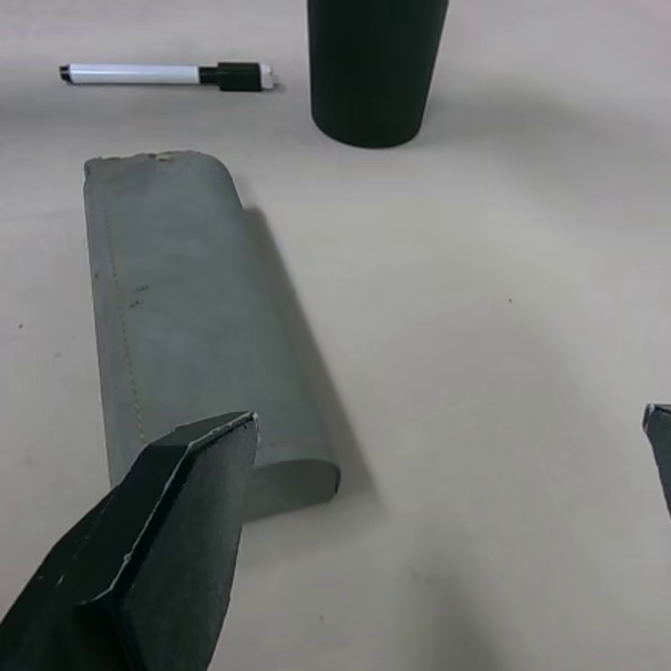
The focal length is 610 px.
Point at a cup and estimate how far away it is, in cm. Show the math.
Location: (376, 69)
Edges: (310, 74), (432, 74)
Size in pixels = 432 - 310 = 122 px
Actual size ≈ 5.8 cm
Distance = focal length * actual size / size in pixels = 610 * 5.8 / 122 = 29.0 cm
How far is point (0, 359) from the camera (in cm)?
19.7
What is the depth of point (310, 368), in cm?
20.8
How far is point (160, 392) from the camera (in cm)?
16.3
